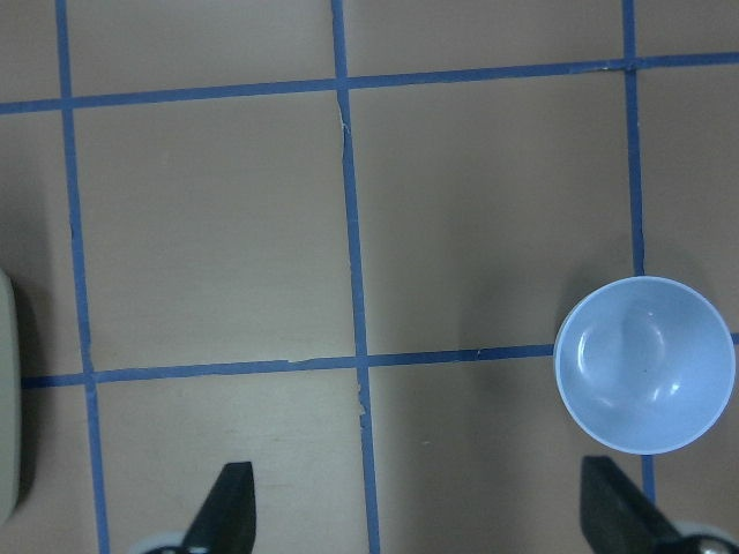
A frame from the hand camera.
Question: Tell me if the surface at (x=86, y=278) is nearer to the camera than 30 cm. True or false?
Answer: false

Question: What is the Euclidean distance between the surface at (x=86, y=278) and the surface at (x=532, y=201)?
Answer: approximately 39.4 cm

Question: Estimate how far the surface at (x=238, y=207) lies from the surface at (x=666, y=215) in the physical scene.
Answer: approximately 36.8 cm

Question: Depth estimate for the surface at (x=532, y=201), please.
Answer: approximately 45.9 cm

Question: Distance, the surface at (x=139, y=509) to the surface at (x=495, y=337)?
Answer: approximately 34.9 cm

